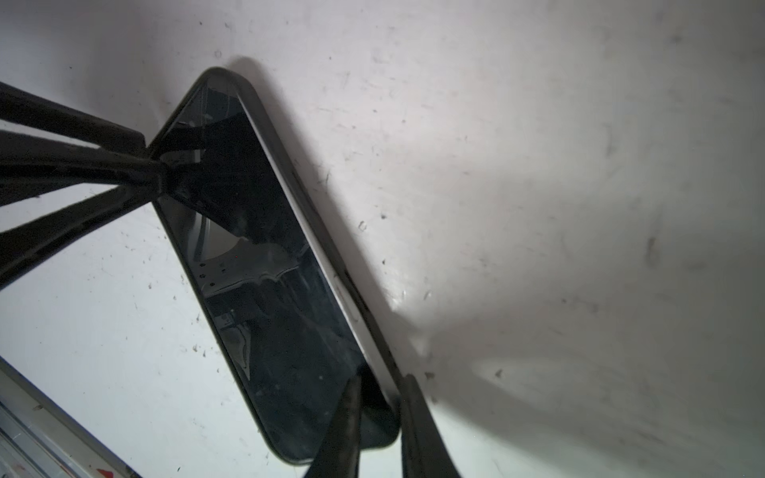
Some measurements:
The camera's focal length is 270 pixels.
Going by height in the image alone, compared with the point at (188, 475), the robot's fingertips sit higher.
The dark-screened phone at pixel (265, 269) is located 61 mm from the end effector's fingertips.
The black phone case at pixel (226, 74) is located 120 mm from the end effector's fingertips.
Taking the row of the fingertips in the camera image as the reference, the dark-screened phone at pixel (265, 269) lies above it.
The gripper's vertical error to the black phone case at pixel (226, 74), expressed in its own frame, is 92 mm up.
